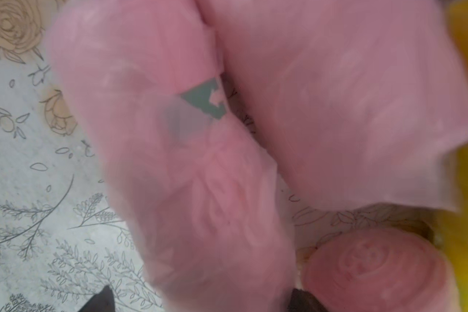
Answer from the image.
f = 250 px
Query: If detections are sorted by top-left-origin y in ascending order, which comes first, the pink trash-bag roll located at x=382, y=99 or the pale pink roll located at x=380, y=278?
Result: the pink trash-bag roll
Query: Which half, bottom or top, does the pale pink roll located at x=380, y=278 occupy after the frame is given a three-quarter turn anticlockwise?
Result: bottom
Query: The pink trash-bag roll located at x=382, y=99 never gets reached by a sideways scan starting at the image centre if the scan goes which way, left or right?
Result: left
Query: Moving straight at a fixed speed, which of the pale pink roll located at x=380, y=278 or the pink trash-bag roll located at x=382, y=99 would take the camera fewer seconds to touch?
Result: the pink trash-bag roll
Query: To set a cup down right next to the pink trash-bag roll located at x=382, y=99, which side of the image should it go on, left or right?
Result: right
